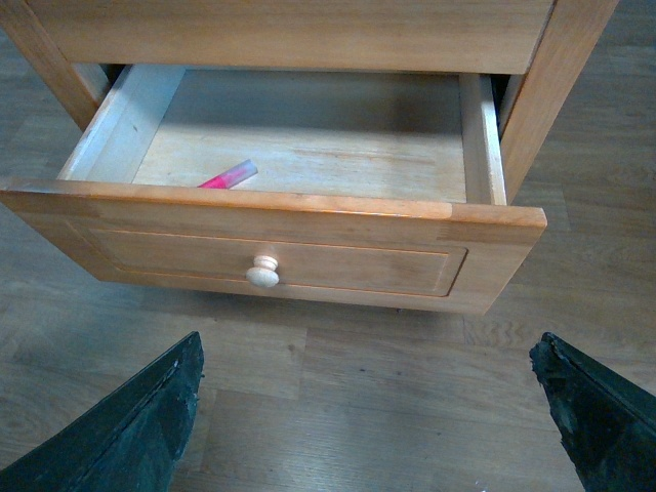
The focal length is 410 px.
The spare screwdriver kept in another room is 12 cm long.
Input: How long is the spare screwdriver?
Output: The spare screwdriver is 12 cm long.
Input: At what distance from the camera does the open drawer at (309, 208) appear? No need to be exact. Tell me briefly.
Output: About 249 mm.
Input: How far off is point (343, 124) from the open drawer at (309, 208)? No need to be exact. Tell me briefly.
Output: Best guess: 213 mm.
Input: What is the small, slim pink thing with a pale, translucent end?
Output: A pink marker or similar tube
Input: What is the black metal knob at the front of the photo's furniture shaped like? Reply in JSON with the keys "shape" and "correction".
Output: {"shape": "round", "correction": "The knob is not black metal; it is a pale, whitish colour."}
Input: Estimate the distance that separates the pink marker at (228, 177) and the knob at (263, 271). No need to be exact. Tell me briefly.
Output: Approximately 133 mm.
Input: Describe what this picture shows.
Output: A light wooden drawer with a round knob is pulled open above a grey-brown wood-look floor, with a small pink item inside and two dark gripper fingers at the bottom edges of the view.
